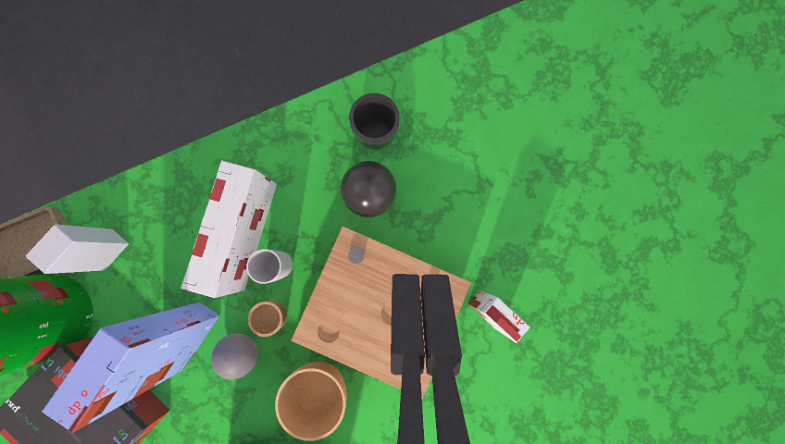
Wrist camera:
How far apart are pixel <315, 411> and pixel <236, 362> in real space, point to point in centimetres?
9.8 cm.
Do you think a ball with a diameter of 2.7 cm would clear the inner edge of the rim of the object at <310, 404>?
Yes.
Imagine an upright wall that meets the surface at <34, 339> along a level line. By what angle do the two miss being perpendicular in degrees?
89 deg.
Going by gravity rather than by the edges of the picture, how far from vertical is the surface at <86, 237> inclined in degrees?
0 deg.
